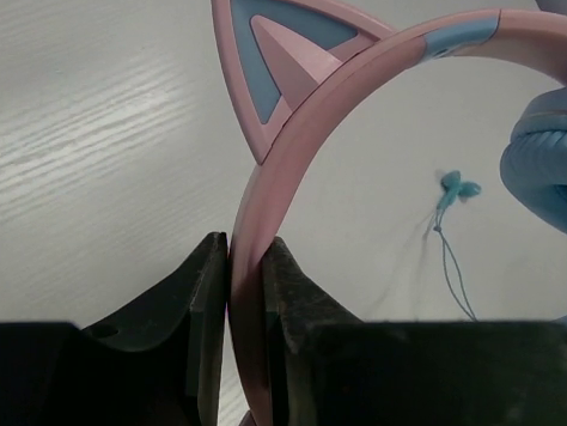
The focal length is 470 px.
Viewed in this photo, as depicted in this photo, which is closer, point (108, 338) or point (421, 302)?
point (108, 338)

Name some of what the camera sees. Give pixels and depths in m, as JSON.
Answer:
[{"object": "pink headband", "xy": [354, 91], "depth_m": 0.128}]

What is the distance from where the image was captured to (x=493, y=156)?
457mm

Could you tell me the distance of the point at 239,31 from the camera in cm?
12.4

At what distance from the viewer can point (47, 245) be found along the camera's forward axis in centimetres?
23.8

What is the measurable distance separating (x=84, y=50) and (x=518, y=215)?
0.409m

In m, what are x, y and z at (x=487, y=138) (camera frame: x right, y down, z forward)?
(0.197, -0.073, 0.458)

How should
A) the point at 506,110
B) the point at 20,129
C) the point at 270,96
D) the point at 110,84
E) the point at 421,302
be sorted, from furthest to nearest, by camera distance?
the point at 506,110 → the point at 421,302 → the point at 110,84 → the point at 20,129 → the point at 270,96

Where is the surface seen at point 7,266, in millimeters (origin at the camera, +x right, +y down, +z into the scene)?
(-137, 26, 227)

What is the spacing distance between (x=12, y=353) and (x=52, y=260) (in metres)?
0.229

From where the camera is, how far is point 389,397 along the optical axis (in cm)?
3.2

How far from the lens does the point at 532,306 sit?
450mm

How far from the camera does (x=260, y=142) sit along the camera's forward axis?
12.6 cm

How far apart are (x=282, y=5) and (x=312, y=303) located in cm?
8.2

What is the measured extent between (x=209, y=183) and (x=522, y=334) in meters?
0.267

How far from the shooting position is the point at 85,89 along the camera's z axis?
26.0 cm

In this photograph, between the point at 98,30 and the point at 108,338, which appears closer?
the point at 108,338

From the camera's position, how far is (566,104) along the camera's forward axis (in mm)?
147
